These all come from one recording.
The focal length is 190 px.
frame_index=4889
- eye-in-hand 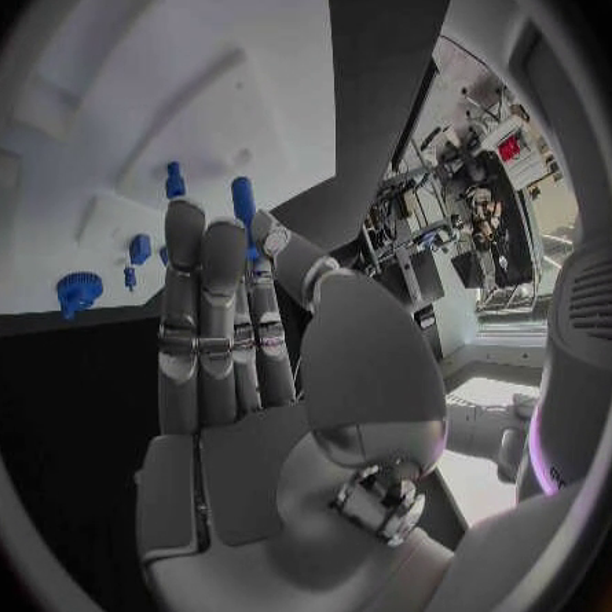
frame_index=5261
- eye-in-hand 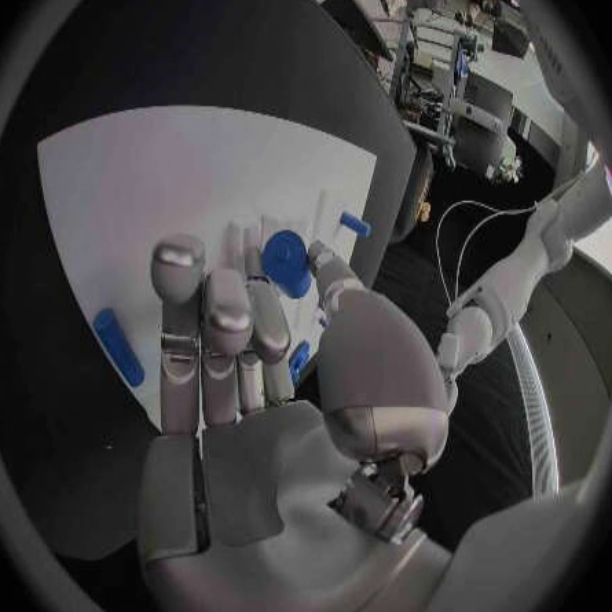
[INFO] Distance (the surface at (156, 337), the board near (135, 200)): 8.1cm
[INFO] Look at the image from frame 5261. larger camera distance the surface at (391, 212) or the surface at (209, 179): the surface at (391, 212)
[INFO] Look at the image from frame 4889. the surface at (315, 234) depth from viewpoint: 39.5cm
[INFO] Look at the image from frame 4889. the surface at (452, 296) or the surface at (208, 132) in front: the surface at (208, 132)
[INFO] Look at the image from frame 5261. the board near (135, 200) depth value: 6.4cm
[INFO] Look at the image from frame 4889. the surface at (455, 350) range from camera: 281.6cm
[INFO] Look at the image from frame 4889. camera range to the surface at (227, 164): 11.7cm
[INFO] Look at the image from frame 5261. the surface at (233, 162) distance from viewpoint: 10.1cm
